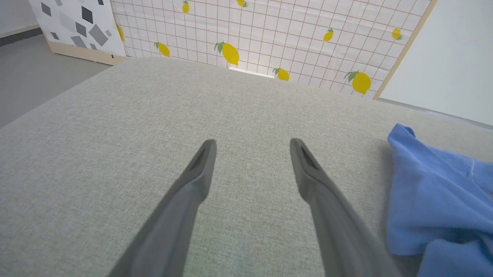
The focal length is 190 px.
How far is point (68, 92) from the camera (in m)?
0.28
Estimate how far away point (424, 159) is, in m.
0.18
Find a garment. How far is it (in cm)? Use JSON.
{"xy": [420, 216], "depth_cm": 13.0}
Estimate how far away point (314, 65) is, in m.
0.79
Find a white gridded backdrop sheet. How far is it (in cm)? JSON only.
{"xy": [274, 30], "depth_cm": 73.7}
